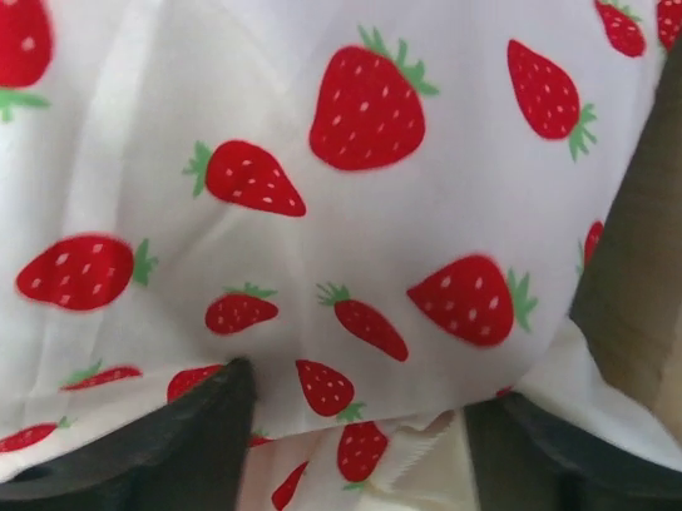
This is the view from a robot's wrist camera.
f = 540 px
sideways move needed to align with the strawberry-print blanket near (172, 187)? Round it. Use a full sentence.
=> For the fingers to line up with the strawberry-print blanket, the hand should shift 4 centimeters to the left.
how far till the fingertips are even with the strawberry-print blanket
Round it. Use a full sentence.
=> The strawberry-print blanket lies ahead of the gripper tips, along the gripper axis, by 1 centimeter.
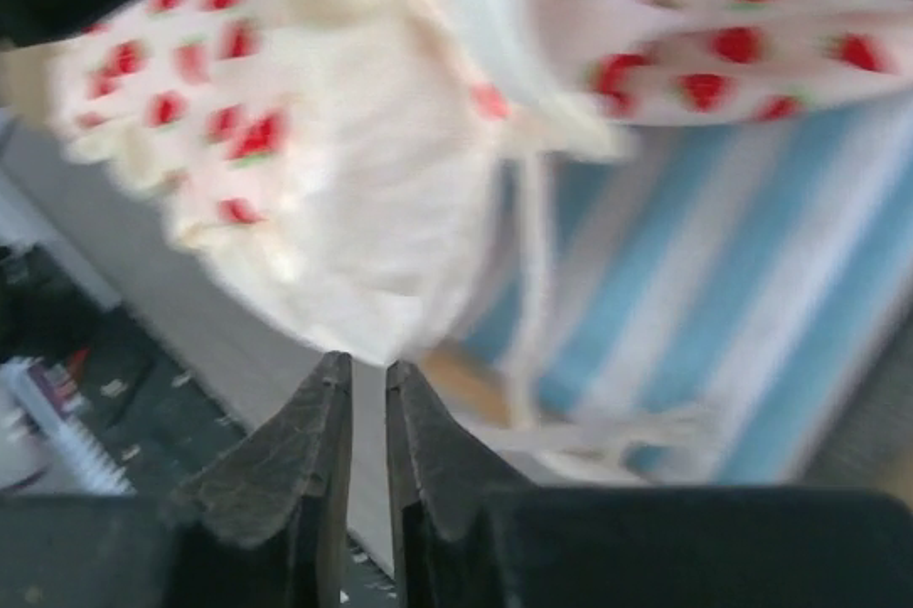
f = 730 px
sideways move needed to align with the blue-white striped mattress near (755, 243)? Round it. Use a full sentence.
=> For the fingers to line up with the blue-white striped mattress, the hand should shift 15 centimeters to the right.
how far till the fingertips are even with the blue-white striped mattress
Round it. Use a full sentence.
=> The blue-white striped mattress lies ahead of the gripper tips, along the gripper axis, by 11 centimeters.
